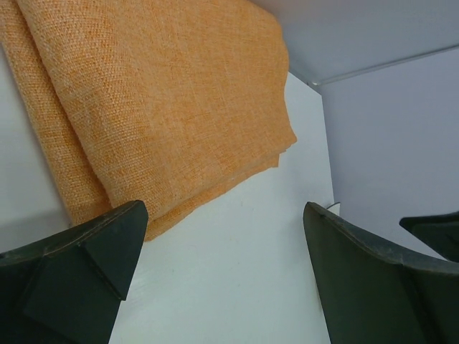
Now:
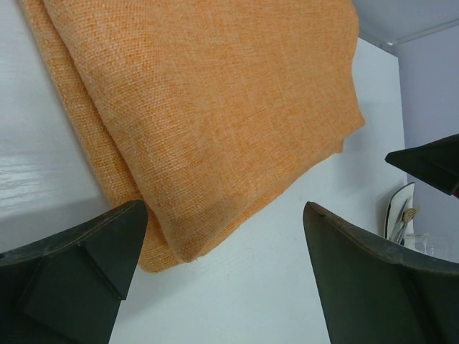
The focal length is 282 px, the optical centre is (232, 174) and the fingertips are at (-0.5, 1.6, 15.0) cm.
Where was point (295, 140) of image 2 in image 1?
[237, 144]
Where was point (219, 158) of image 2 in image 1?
[168, 144]
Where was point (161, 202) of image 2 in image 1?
[113, 170]
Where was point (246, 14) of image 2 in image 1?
[194, 29]
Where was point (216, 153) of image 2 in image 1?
[165, 137]
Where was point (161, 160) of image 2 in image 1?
[115, 130]
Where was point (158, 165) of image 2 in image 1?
[111, 134]
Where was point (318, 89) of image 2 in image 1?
[256, 106]
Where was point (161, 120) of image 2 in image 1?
[117, 93]
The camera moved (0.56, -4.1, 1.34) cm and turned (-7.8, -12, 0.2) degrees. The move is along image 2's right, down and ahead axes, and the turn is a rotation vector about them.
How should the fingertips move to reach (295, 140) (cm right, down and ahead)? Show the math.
Match in image 1: (237, 144)
Lens distortion: small
Corrected for the turn = (237, 144) rotated by (7.8, 12, -0.2) degrees = (298, 103)
Shift in y = 103 - 140 = -37 px
Pixels from centre = 103 - 174 = -71 px
Depth = (focal length × move down - pixels from centre × move ahead) / shift = (282 × (-4.1) - (-71) × 1.34) / (-37) = (-1156.2 - (-95.14)) / (-37) = -1061.06 / (-37) = 28.7 cm
Right of the camera = (x - centre x) × depth / focal length = (295 - 232) × 28.7 / 282 = 6.4 cm
Down from the camera = (y - centre y) × depth / focal length = (140 - 174) × 28.7 / 282 = -3.5 cm
From the fingertips = (right, down, depth) - fingertips = (6.4, -3.5, 28.7) - (-0.5, 1.6, 15.0) = (6.9, -5.1, 13.7) cm
Between the fingers? no
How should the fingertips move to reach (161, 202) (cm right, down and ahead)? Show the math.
Match in image 1: (113, 170)
Lens distortion: small
Corrected for the turn = (113, 170) rotated by (7.8, 12, -0.2) degrees = (177, 133)
Shift in y = 133 - 202 = -69 px
Pixels from centre = 133 - 174 = -41 px
Depth = (focal length × move down - pixels from centre × move ahead) / shift = (282 × (-4.1) - (-41) × 1.34) / (-69) = (-1156.2 - (-54.94)) / (-69) = -1101.26 / (-69) = 16.0 cm
Right of the camera = (x - centre x) × depth / focal length = (161 - 232) × 16.0 / 282 = -4.0 cm
Down from the camera = (y - centre y) × depth / focal length = (202 - 174) × 16.0 / 282 = 1.6 cm
From the fingertips = (right, down, depth) - fingertips = (-4.0, 1.6, 16.0) - (-0.5, 1.6, 15.0) = (-3.5, 0.0, 1.0) cm
Between the fingers? maybe
